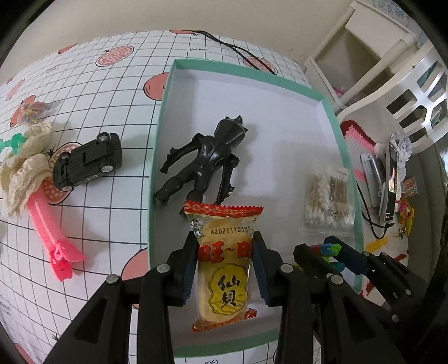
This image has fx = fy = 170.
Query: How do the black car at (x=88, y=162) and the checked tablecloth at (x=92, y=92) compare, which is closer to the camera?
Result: the black car
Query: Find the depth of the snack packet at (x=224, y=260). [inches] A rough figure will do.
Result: approx. 4in
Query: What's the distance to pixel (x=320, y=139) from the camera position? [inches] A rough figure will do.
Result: approx. 7in
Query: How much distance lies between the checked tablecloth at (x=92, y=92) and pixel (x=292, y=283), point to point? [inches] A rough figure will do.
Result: approx. 9in
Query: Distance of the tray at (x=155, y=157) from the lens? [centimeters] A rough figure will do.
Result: approx. 12cm
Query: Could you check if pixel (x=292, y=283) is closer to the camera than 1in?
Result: no
